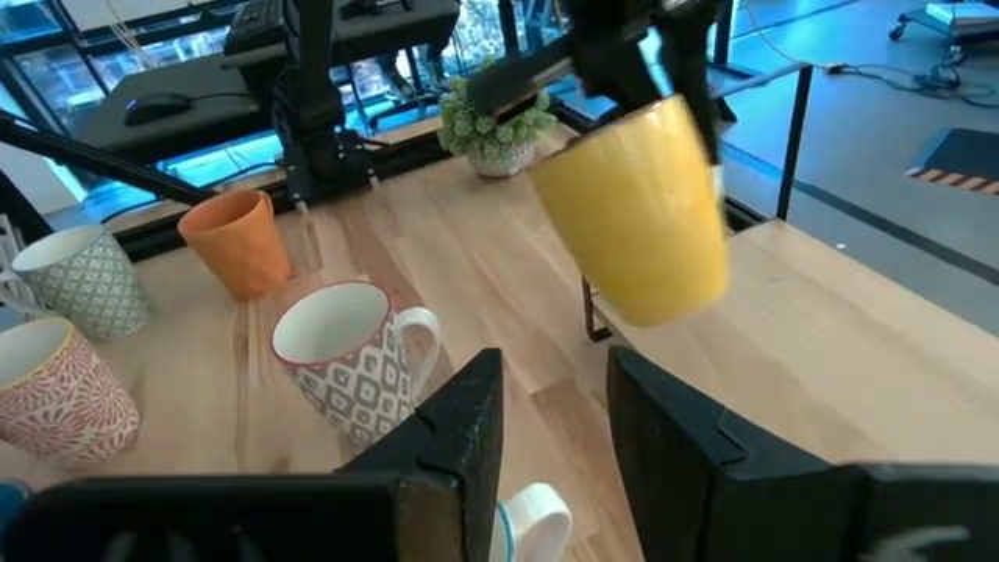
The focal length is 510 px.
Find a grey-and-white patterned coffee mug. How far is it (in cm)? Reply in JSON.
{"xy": [78, 272], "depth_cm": 49.2}
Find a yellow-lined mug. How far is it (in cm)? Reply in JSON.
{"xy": [626, 192], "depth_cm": 23.6}
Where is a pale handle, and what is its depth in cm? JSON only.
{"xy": [539, 512], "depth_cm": 23.1}
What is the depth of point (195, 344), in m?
0.52
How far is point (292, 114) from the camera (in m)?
0.64
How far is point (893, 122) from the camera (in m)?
2.31
